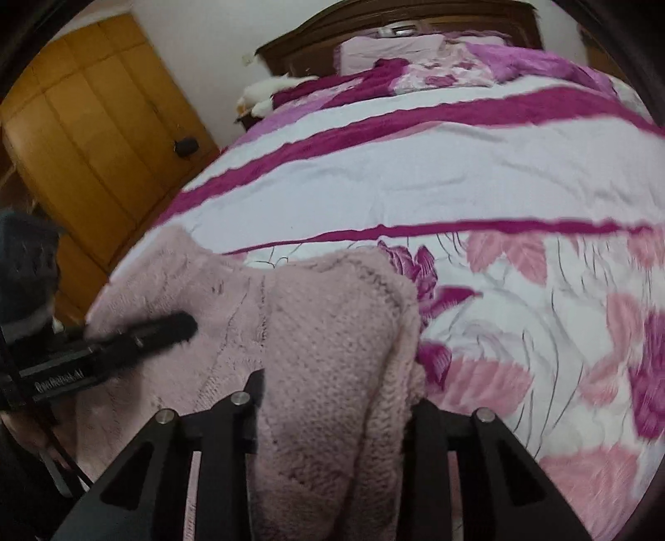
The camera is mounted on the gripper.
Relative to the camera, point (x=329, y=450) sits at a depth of 2.5 in.
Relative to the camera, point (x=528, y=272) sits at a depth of 4.8 in.
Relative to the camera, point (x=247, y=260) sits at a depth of 9.9 in.
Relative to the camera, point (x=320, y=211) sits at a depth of 10.0 in.
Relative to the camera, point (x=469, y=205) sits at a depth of 6.9 in.
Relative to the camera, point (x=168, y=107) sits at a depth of 60.5 in.
